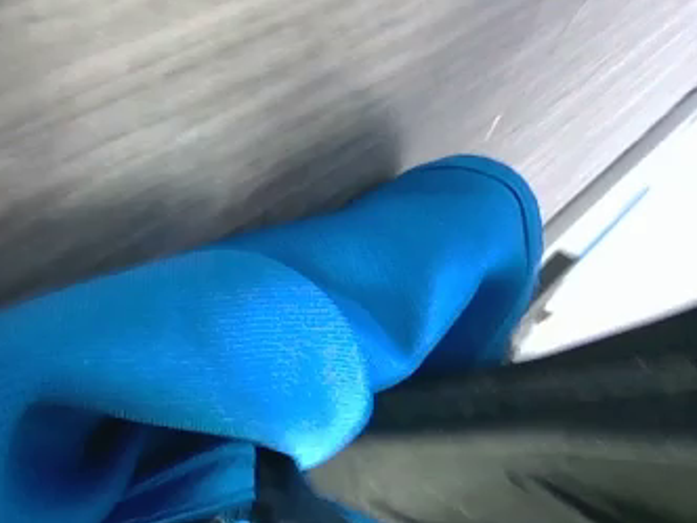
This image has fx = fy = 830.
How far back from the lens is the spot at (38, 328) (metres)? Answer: 0.071 m
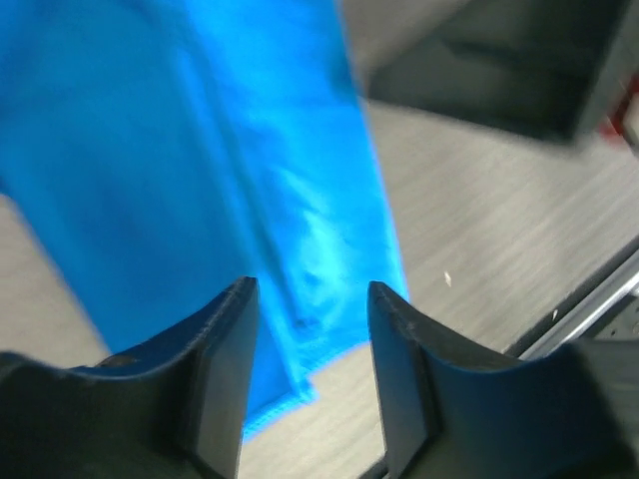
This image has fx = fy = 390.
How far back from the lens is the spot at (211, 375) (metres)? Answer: 0.085 m
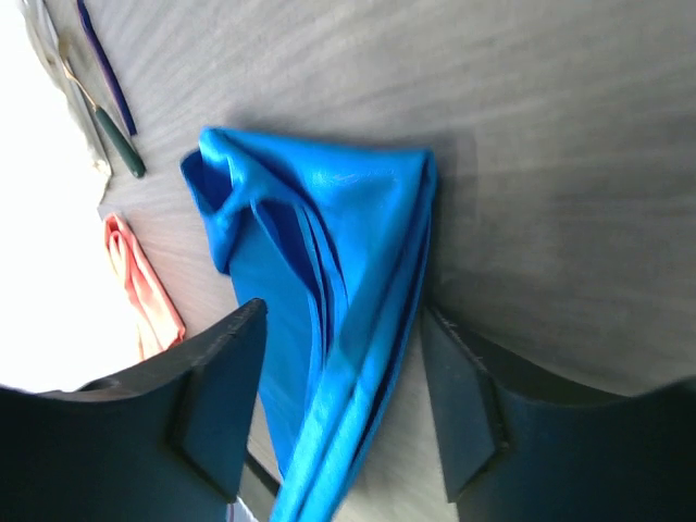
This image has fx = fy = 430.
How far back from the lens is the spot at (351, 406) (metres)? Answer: 0.147 m
